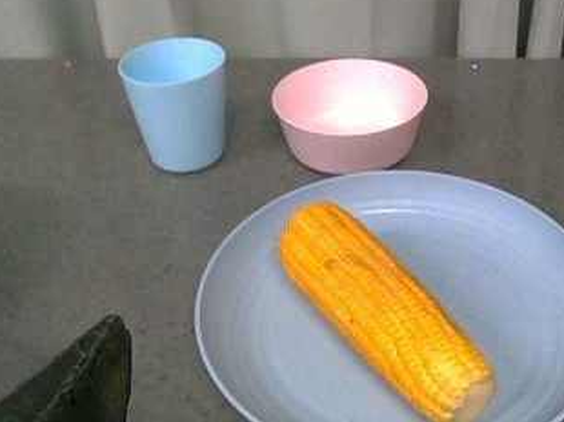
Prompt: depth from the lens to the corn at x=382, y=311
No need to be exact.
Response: The depth is 37 cm.

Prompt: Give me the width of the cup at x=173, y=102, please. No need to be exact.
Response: Roughly 7 cm.

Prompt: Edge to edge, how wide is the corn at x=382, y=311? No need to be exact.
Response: About 5 cm.

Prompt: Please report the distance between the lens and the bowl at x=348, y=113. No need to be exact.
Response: Roughly 60 cm.

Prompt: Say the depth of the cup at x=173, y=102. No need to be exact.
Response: Close to 50 cm.

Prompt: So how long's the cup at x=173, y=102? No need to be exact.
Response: About 10 cm.

